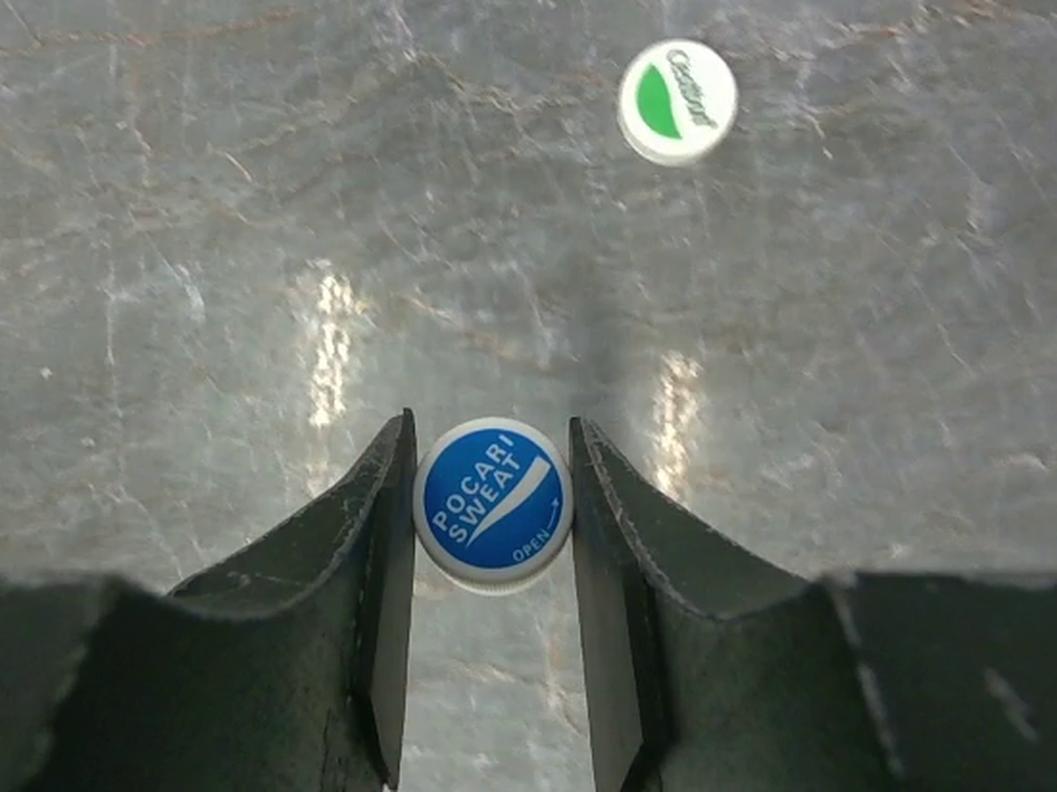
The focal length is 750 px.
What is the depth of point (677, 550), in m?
0.082
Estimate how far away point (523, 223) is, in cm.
22.2
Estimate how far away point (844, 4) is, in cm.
21.0
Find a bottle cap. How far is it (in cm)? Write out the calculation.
Location: (679, 89)
Opposite edges: (678, 41), (678, 166)
Apparent size = 166 - 41 = 125 px
Physical size ≈ 3.3 cm
Depth = focal length × physical size / apparent size = 750 × 3.3 / 125 = 19.8 cm
